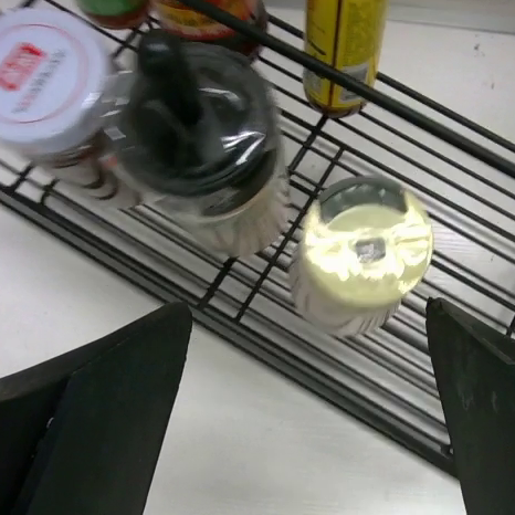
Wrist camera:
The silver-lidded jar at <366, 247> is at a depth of 15.2 centimeters.
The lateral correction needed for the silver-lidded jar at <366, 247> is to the right.
